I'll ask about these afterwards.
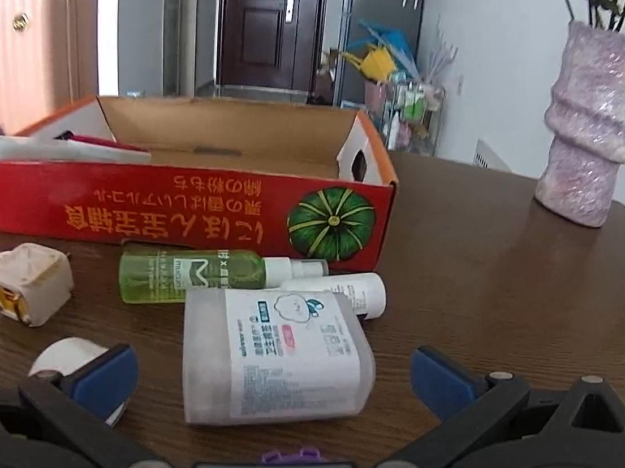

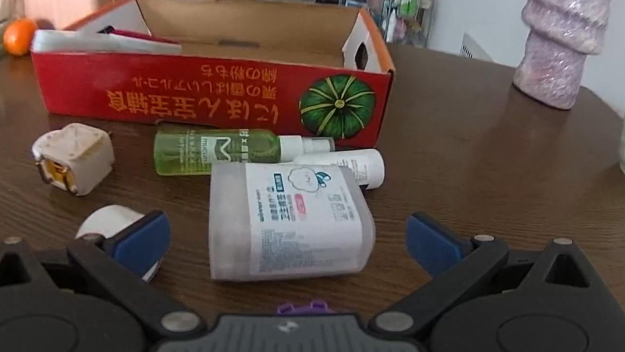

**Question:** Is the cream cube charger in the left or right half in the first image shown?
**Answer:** left

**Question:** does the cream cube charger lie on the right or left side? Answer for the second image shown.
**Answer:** left

